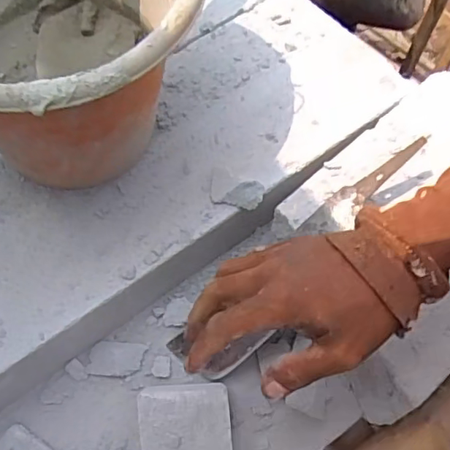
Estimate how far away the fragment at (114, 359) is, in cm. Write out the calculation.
Opposite edges: (88, 357), (142, 361)
Actual span ~ 5.1 cm
Span in pixels = sqrt((142 - 88)**2 + (361 - 357)**2) = 54 px
Focal length ~ 510 px
Depth = focal length * actual span / span in pixels = 510 * 5.1 / 54 = 48.2 cm
